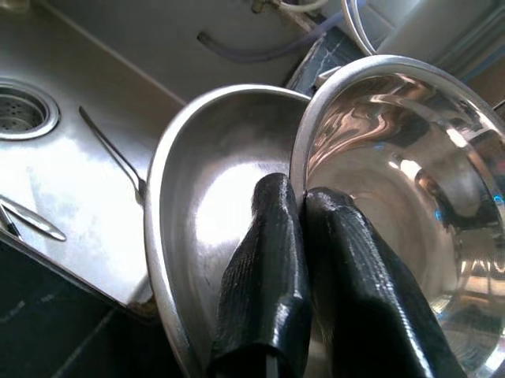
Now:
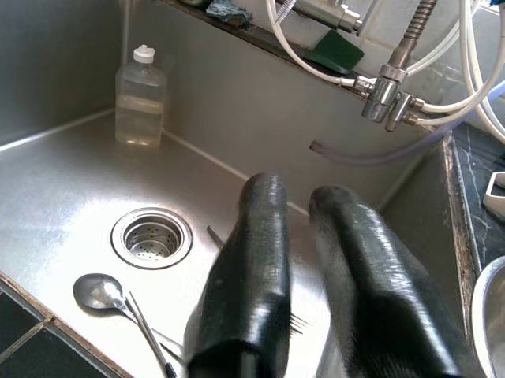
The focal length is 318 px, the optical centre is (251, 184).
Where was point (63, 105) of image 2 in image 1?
out of view
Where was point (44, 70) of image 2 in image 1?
out of view
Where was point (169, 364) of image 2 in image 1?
[12, 224]
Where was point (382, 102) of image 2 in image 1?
out of view
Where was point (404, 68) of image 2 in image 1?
out of view
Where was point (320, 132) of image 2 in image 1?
[208, 21]
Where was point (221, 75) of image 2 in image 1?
out of view
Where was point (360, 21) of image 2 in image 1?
out of view
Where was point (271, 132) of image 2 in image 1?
[158, 15]
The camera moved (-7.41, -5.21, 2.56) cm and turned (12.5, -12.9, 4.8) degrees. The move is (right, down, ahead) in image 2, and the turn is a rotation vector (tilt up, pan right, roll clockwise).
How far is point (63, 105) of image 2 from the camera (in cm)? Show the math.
In image 1: out of view, so can't triangulate
Depth by eye ≈ 52.3 cm
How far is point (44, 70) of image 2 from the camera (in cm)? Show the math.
In image 1: out of view, so can't triangulate
Depth by eye ≈ 46.4 cm
